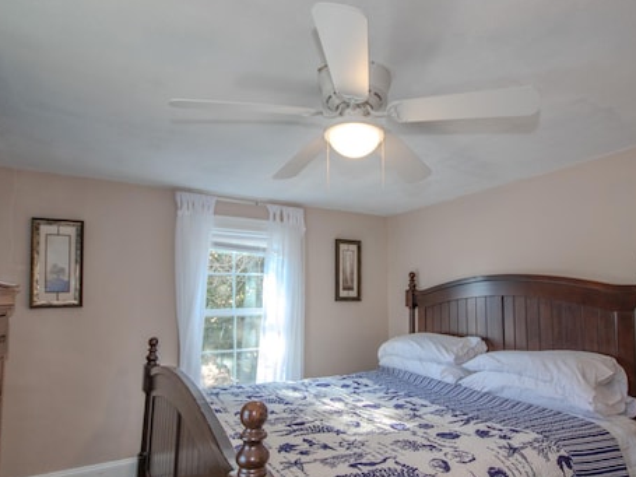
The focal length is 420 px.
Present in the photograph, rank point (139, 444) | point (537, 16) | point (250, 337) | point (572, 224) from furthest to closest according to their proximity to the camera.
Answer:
point (250, 337), point (139, 444), point (572, 224), point (537, 16)

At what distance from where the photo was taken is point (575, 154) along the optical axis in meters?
2.52

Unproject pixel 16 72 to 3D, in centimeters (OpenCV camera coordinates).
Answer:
(-117, -65, 179)

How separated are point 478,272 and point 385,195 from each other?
1018 mm

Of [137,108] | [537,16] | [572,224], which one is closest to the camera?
[537,16]

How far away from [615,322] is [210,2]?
8.50 ft

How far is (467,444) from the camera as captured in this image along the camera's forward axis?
1691mm

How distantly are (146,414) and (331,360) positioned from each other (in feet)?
5.86

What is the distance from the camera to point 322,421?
82.4 inches

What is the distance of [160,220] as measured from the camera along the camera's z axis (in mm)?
3522

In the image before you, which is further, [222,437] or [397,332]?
[397,332]

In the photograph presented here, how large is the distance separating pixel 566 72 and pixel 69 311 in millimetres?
3375

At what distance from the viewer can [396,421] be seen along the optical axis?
6.77 ft

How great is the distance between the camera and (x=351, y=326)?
13.9 feet

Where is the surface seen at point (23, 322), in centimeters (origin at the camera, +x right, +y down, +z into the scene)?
(-201, 58, 304)

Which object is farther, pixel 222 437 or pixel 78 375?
pixel 78 375

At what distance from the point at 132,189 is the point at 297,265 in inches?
58.2

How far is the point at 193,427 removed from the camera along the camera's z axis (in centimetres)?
172

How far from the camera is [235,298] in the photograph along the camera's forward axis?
12.7 feet

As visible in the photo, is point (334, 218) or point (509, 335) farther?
point (334, 218)

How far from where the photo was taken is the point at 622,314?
7.54 feet

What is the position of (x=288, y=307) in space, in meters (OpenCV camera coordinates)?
(-0.25, 0.63, 3.84)

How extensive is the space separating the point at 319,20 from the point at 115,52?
36.2 inches
